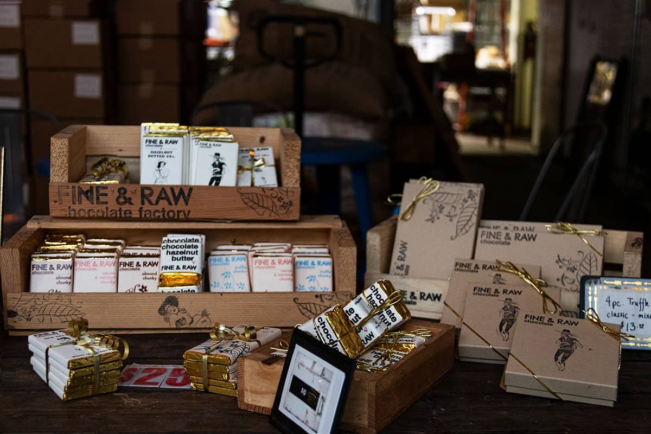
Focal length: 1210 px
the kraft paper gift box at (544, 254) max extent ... 0.2 metres
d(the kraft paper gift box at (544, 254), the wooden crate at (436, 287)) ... 0.2 metres
